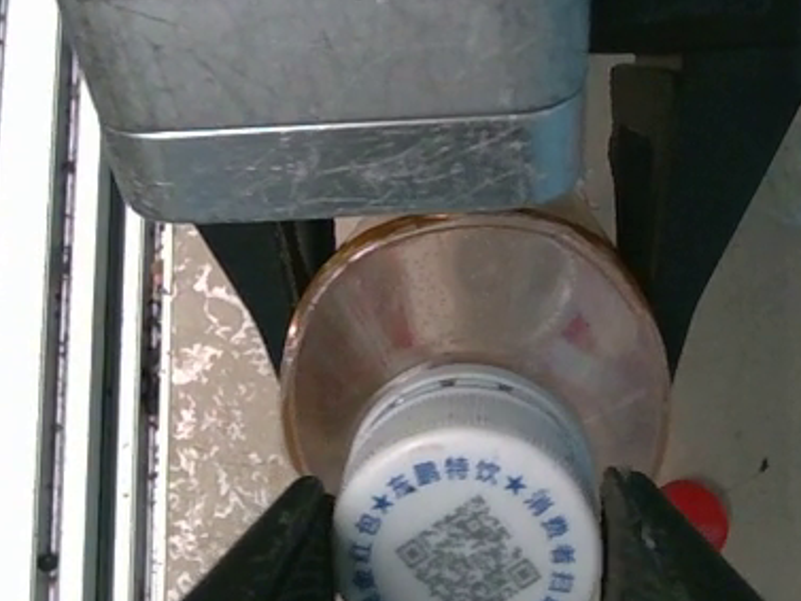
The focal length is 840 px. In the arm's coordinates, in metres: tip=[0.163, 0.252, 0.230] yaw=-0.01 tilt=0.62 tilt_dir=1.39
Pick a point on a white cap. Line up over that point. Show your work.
White cap: at (466, 548)
Going straight down, the gripper lands at: (467, 512)
Error right in the picture ~ -0.001 m
Error up in the picture ~ -0.001 m
Picture right, in the arm's axes = (cos(yaw), sin(yaw)) = (cos(-0.01), sin(-0.01)) = (1.000, -0.010)
Picture up, in the arm's axes = (-sin(yaw), cos(yaw)) = (0.010, 1.000)
Move = error right * picture right + error up * picture up = -0.001 * (1.000, -0.010) + (-0.001) * (0.010, 1.000) = (-0.001, -0.001) m
Goal = tip + move = (0.163, 0.252) + (-0.001, -0.001) = (0.162, 0.251) m
Length of the move = sqrt((-0.001)**2 + (-0.001)**2) = 0.001 m
Lined up to begin with (within 0.02 m)? 0.001 < 0.02, so yes
